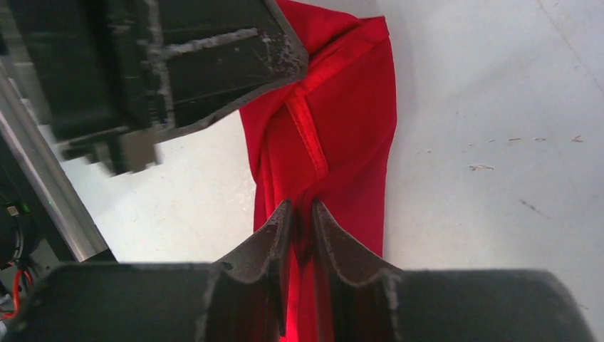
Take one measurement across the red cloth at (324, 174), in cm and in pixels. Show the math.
Physical size ≈ 7.1 cm
Edges: (250, 167), (385, 181)
Size in pixels = √((385 − 250)² + (181 − 167)²) = 136 px
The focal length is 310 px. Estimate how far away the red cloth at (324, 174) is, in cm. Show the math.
Depth = focal length × physical size / size in pixels = 310 × 7.1 / 136 = 16.2 cm
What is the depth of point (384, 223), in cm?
17.6
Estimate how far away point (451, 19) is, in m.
0.15
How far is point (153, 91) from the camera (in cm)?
7.5
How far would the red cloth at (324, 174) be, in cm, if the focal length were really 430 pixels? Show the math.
Depth = focal length × physical size / size in pixels = 430 × 7.1 / 136 = 22.4 cm
